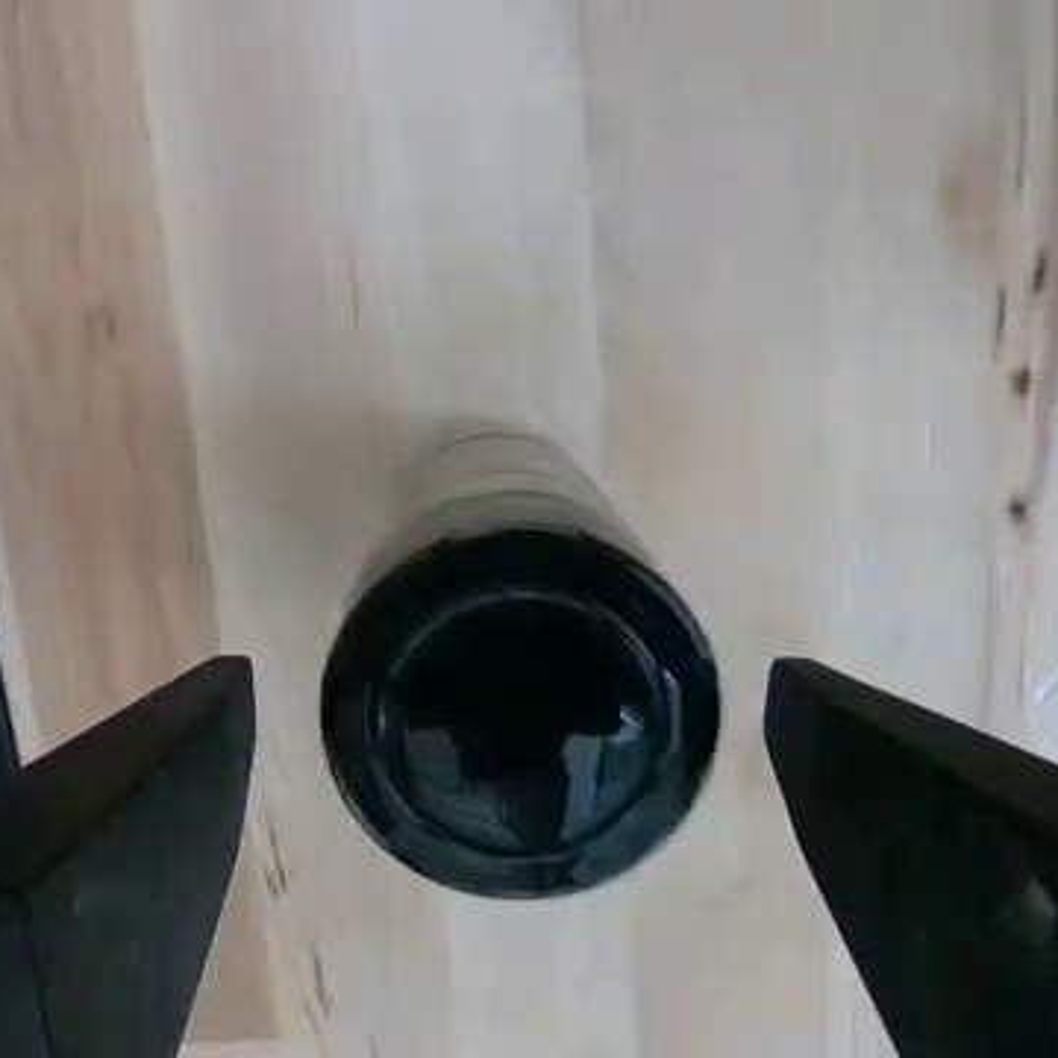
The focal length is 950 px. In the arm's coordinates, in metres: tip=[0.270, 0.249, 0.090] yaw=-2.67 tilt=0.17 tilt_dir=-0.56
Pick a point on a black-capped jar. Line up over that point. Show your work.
Black-capped jar: pixel (518, 706)
Where the gripper would land: (517, 696)
Gap right in the picture ≈ 0.000 m
Gap up in the picture ≈ 0.001 m
Picture right, in the arm's axes = (cos(yaw), sin(yaw)) = (cos(-2.67), sin(-2.67)) = (-0.891, -0.454)
Picture up, in the arm's axes = (-sin(yaw), cos(yaw)) = (0.454, -0.891)
Move = gap right × picture right + gap up × picture up = 0.000 × (-0.891, -0.454) + 0.001 × (0.454, -0.891) = (0.000, -0.001) m
New position = tip + move = (0.270, 0.249) + (0.000, -0.001) = (0.270, 0.248) m
Length of the move = √(0.000² + (-0.001)²) = 0.001 m
Lined up before the move (within 0.02 m)? 0.001 < 0.02, so yes
